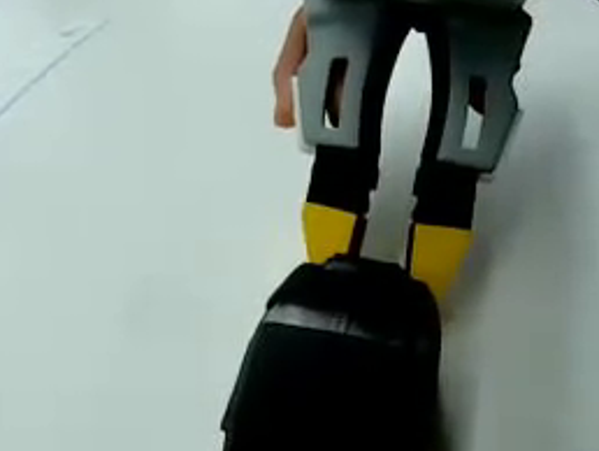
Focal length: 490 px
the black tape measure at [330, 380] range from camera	98 mm
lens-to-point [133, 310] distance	223 mm
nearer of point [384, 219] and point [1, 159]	point [384, 219]
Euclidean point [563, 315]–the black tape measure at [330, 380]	156 mm
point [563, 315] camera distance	202 mm
